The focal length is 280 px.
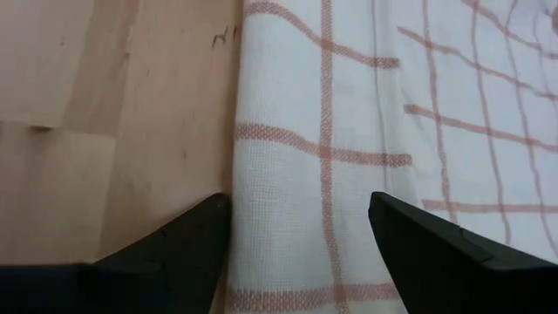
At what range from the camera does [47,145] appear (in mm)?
76

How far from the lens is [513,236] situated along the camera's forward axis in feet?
0.640

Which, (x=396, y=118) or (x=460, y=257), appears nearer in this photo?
(x=460, y=257)

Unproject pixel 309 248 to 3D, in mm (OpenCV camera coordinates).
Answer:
(12, 34, 108)

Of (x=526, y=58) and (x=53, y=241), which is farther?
(x=526, y=58)

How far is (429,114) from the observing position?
0.170 meters

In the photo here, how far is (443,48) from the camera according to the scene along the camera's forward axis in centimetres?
19.4

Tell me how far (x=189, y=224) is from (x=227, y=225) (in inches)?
0.98

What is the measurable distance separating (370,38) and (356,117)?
5.2 cm

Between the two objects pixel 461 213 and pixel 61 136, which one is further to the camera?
pixel 461 213

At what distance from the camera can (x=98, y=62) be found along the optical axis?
0.086 metres

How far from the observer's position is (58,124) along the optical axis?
78 millimetres

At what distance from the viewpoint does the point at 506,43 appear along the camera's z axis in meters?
0.252

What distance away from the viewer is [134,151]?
8.7cm

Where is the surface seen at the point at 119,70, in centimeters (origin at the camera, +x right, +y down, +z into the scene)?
(-5.1, -2.8, 8.9)

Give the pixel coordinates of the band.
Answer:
[296,174]

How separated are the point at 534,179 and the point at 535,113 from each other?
2.67 inches

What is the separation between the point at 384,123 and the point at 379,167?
24mm
